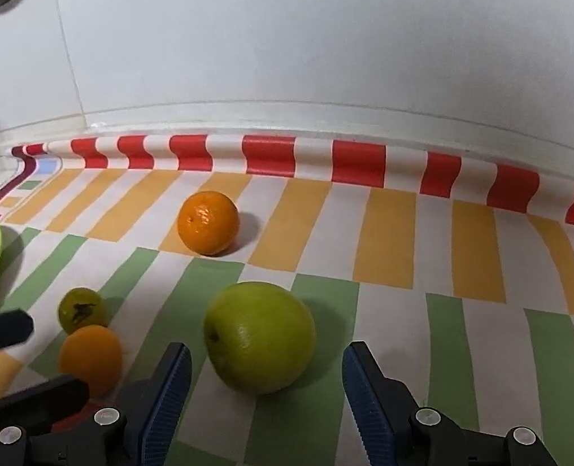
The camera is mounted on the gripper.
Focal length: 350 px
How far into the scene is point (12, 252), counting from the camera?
Estimated at 9.4 inches.
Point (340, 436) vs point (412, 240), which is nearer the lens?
That would be point (340, 436).
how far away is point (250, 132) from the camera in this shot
Roughly 11.2 inches.
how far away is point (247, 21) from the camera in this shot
The camera is 9.6 inches from point (247, 21).
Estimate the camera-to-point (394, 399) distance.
Close to 3.2 inches.
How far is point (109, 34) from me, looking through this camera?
Point (109, 34) sits about 10.5 inches away.
